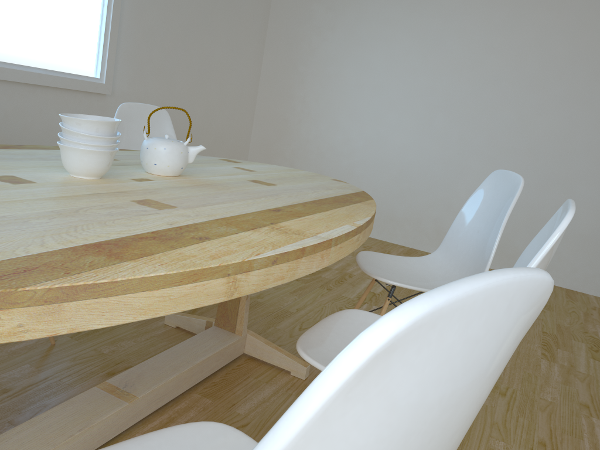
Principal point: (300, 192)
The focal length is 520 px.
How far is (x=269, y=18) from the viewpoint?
495cm

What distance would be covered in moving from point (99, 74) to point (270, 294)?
5.80 ft

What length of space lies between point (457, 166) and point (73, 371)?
3367 millimetres

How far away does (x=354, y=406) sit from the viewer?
27 centimetres

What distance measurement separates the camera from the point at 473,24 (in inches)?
164

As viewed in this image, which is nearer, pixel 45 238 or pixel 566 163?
pixel 45 238

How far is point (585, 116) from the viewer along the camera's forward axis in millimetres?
3866

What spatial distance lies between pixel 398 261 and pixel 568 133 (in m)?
2.55

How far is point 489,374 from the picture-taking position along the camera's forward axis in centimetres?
38

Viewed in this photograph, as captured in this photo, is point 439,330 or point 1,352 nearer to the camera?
point 439,330

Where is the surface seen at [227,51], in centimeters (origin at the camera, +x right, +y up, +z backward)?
(-62, 121, -447)

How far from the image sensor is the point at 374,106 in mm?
4560

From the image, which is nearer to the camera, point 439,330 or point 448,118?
point 439,330

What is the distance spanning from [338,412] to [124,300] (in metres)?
0.51

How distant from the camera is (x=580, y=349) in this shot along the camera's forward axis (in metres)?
2.76

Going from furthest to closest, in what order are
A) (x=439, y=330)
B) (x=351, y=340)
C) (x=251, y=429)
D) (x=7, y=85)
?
(x=7, y=85), (x=251, y=429), (x=351, y=340), (x=439, y=330)

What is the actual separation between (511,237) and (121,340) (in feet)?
10.5

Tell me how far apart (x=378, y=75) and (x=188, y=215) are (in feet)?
12.1

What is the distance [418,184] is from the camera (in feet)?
14.6

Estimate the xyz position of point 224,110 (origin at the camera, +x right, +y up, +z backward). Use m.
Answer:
(-0.67, 0.73, -4.61)

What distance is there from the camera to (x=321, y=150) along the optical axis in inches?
189

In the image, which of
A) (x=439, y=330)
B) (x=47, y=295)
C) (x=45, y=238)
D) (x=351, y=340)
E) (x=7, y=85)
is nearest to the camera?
(x=439, y=330)

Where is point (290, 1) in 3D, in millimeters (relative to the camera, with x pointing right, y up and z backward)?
(-85, 1782, -4842)
